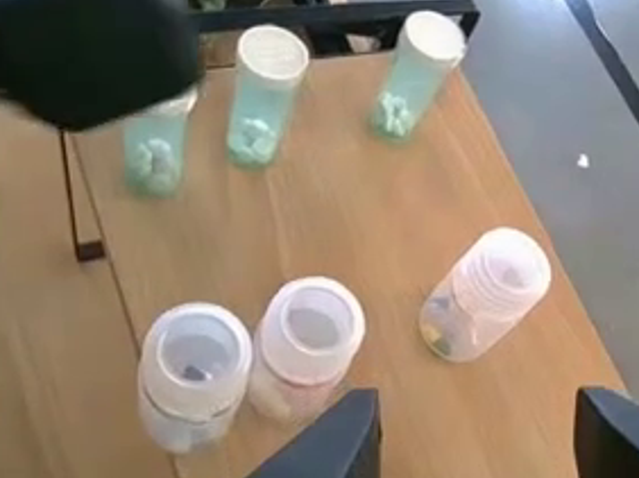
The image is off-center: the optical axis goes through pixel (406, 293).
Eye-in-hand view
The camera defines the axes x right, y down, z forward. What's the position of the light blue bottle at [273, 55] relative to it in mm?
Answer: (-55, -88, 274)
